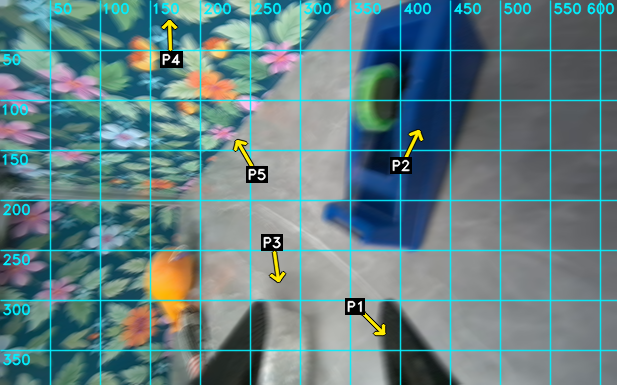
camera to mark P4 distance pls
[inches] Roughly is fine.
12 in
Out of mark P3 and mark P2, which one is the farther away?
mark P3
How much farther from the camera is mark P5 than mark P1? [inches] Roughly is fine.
15 in
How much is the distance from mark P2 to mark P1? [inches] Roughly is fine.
4 in
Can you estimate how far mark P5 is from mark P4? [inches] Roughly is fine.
8 in
